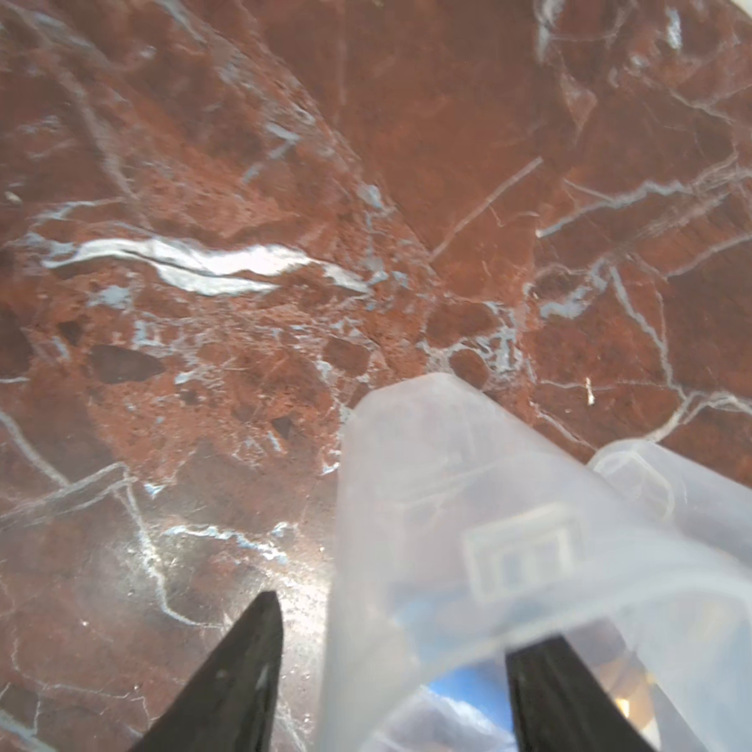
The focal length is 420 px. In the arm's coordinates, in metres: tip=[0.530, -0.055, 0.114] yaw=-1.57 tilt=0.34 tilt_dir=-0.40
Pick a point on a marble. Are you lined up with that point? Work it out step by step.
Marble: at (154, 223)
Spot straight below the gripper: (362, 457)
Gap right in the picture ≈ -0.079 m
Gap up in the picture ≈ 0.094 m
Picture right, in the arm's axes = (cos(yaw), sin(yaw)) = (cos(-1.57), sin(-1.57)) = (0.001, -1.000)
Picture up, in the arm's axes = (-sin(yaw), cos(yaw)) = (1.000, 0.001)
Move = gap right × picture right + gap up × picture up = -0.079 × (0.001, -1.000) + 0.094 × (1.000, 0.001) = (0.094, 0.079) m
Goal = tip + move = (0.530, -0.055) + (0.094, 0.079) = (0.624, 0.024) m
Distance to move = √(0.094² + 0.079²) = 0.123 m
Lined up (within 0.02 m)? 0.123 ≥ 0.02, so no
